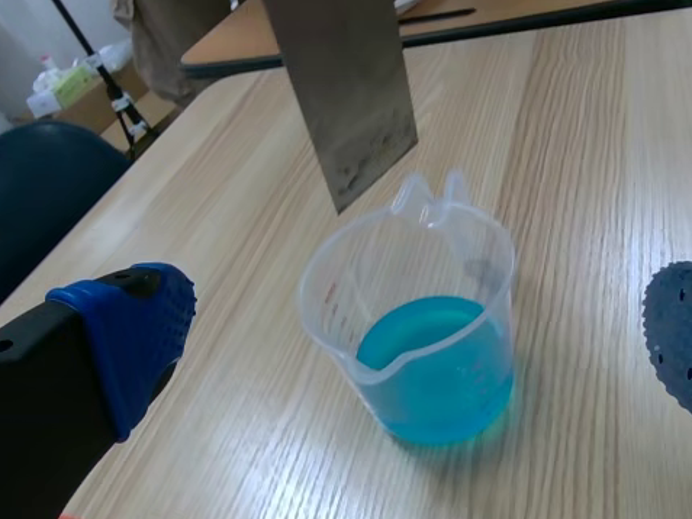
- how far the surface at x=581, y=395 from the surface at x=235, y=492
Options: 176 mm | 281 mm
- 176 mm
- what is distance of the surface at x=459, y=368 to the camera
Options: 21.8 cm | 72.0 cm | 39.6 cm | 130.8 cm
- 21.8 cm
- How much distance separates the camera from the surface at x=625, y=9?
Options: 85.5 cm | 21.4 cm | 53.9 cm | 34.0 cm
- 53.9 cm
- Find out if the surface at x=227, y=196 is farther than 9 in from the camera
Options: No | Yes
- Yes
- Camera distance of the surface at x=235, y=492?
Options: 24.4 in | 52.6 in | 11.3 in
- 11.3 in
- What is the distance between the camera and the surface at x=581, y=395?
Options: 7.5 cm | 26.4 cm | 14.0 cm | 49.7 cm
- 26.4 cm
